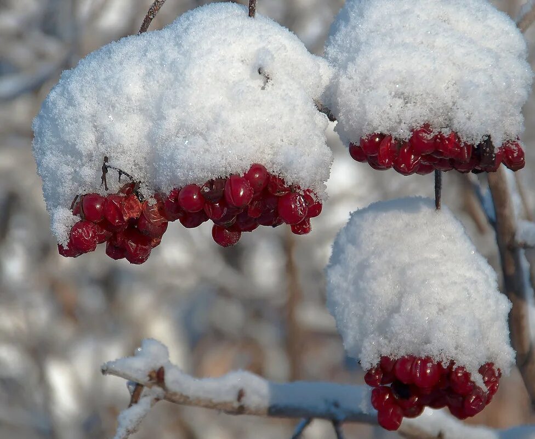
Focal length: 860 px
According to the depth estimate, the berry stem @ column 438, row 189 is 32 cm from the camera.
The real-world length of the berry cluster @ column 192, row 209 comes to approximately 9 cm.
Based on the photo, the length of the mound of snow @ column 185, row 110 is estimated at 10 cm.
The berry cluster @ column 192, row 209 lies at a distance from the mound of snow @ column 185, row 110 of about 3 cm.
